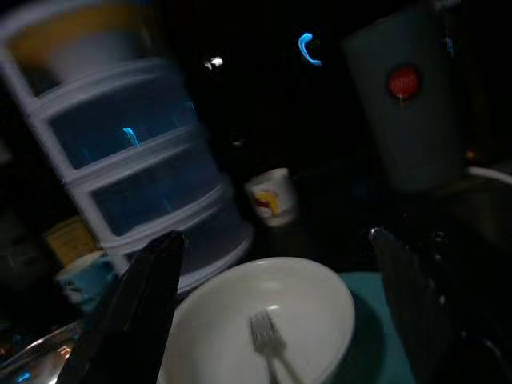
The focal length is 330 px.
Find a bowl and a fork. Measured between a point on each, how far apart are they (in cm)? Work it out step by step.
Bowl: at (308, 302), depth ≈ 28.9 cm
Fork: at (267, 340), depth ≈ 28.2 cm
Difference in the image plane ≈ 4.8 cm
Depth difference = 28.9 - 28.2 = 0.7 cm
Total distance = sqrt(difference in the image plane^2 + depth difference^2) = sqrt(4.8^2 + 0.7^2) = 4.9 cm
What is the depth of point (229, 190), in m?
0.526
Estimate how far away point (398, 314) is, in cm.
8.6
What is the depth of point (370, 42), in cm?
41.9
